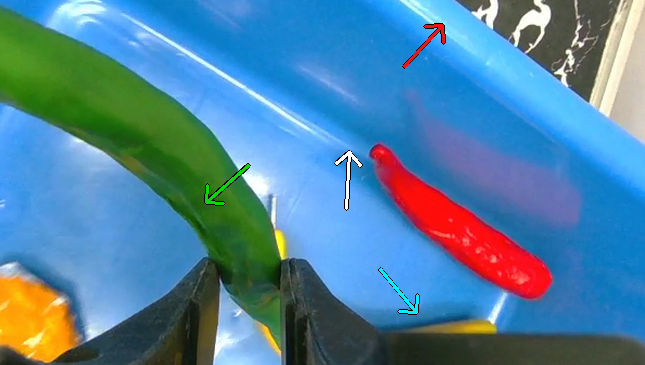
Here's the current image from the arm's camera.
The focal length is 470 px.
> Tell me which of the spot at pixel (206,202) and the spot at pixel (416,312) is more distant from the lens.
The spot at pixel (416,312) is deeper.
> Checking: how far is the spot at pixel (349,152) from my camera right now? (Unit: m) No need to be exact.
I'd say 0.28 meters.
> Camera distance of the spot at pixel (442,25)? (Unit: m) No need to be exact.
Maybe 0.17 meters.
